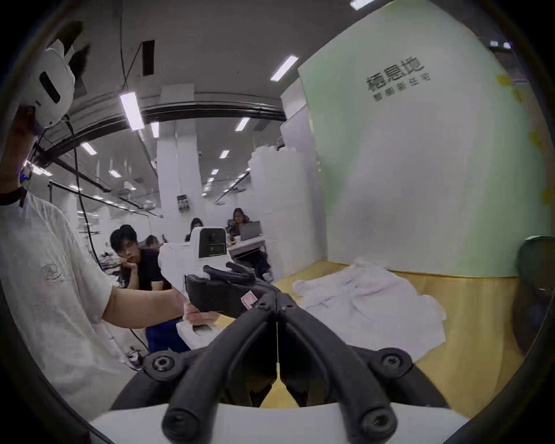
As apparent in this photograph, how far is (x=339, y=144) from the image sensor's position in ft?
2.393

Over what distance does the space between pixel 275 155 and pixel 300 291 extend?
2.139 feet

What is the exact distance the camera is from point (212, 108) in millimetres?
3106

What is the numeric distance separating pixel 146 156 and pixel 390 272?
19.253 ft

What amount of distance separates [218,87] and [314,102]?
4836mm

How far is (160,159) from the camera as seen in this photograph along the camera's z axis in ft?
10.066

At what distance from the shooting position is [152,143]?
11.325 feet

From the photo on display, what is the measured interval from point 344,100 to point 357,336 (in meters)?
0.985

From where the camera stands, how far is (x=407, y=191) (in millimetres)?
491

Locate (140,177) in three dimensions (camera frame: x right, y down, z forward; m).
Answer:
(-4.732, -1.532, 4.232)

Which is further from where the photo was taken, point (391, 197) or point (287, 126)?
point (287, 126)

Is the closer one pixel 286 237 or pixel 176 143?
pixel 286 237

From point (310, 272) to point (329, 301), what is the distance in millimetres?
340

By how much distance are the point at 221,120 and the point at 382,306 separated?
196.29 inches

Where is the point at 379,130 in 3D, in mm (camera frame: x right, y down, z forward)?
(433, -392, 541)

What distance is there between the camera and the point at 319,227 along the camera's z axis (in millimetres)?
922

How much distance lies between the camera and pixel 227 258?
0.199 meters

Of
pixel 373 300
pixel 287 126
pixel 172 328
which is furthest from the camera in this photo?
pixel 287 126

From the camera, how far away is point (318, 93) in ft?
2.539

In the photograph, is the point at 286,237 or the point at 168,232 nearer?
the point at 286,237

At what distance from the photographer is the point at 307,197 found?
2.926 feet

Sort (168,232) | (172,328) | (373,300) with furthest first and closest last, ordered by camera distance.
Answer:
(168,232) > (172,328) > (373,300)

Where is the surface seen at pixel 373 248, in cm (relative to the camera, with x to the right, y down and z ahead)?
(42.2, 11.3, 63.9)
